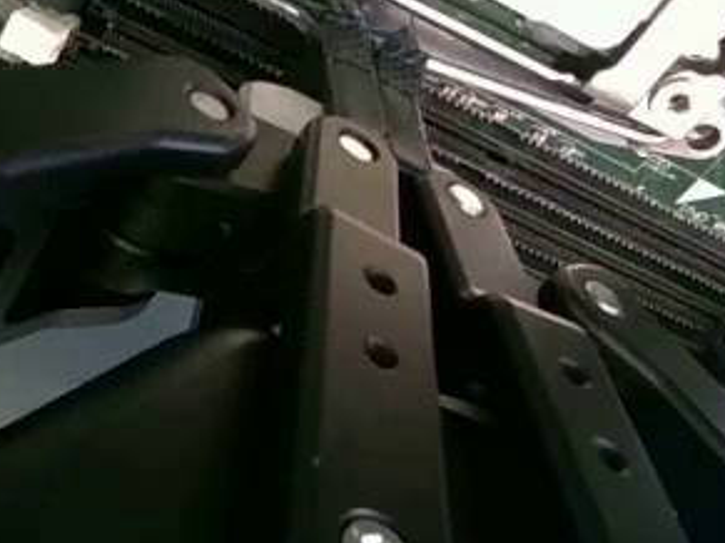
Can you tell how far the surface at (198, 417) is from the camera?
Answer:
7.8cm
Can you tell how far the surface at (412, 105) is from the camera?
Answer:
14.1cm
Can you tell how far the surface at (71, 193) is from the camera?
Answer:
9.4cm
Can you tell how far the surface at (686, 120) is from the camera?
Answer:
16.2cm
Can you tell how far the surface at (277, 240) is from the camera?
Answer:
10.7cm
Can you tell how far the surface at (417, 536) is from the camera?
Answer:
6.9cm
